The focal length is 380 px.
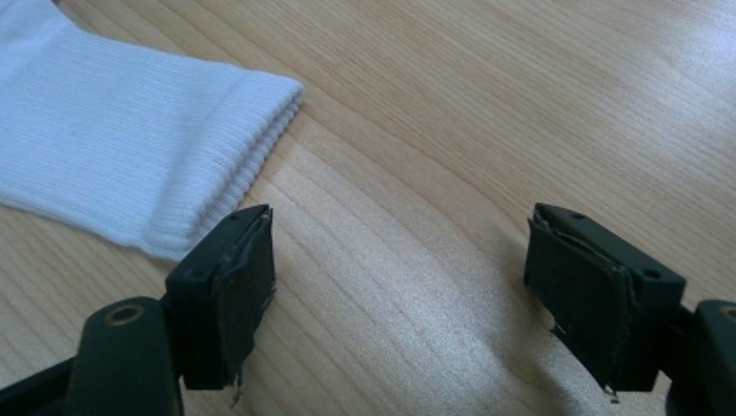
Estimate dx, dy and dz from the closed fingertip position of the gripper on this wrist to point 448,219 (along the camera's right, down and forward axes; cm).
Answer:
(1.6, -0.3, 0.2)

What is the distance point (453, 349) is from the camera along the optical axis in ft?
0.320

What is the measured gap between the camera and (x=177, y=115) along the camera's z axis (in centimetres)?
12.7

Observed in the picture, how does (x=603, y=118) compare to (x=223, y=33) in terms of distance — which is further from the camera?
(x=223, y=33)

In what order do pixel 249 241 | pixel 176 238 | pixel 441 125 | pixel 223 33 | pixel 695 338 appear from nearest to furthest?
pixel 695 338 < pixel 249 241 < pixel 176 238 < pixel 441 125 < pixel 223 33

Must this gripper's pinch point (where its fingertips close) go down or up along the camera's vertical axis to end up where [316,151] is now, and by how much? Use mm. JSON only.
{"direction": "up", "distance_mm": 25}

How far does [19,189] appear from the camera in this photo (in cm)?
11.8

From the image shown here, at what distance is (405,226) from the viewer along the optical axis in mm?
113

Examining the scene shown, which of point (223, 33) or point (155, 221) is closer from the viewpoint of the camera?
point (155, 221)

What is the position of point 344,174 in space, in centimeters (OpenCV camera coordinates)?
(-0.7, -1.1, 12.2)

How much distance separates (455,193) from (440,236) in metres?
0.016

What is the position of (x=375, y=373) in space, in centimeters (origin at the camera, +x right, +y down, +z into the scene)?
(0.2, 4.2, 9.5)

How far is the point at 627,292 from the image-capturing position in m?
0.061

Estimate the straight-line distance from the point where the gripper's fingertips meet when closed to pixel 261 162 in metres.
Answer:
0.049

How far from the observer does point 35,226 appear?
11.5cm

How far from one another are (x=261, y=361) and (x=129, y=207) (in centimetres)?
6.2

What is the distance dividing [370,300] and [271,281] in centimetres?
2.7

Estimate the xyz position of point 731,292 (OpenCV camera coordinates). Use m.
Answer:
(0.100, 0.023, 0.103)

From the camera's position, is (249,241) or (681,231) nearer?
(249,241)

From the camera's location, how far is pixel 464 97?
13.6 centimetres

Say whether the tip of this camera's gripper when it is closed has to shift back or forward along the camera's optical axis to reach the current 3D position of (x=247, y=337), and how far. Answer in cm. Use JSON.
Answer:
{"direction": "back", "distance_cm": 3.7}

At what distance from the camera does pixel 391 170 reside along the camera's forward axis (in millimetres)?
122

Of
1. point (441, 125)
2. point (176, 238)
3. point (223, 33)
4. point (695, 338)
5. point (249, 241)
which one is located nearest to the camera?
point (695, 338)

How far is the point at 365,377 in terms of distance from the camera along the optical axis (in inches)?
3.74

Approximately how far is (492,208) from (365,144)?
1.81 inches

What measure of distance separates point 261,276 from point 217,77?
0.270 ft
